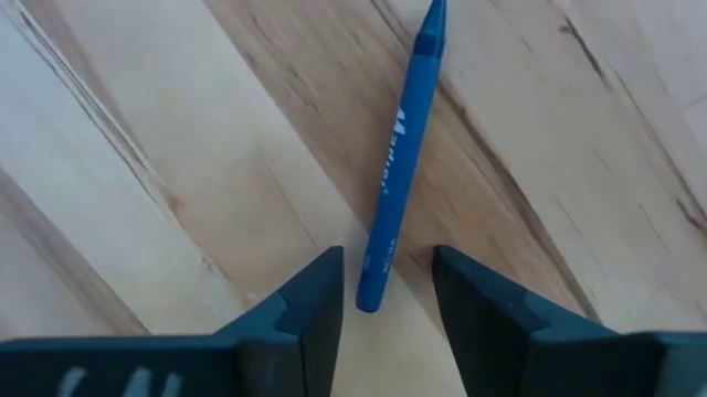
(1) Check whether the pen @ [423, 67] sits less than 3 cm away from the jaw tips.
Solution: No.
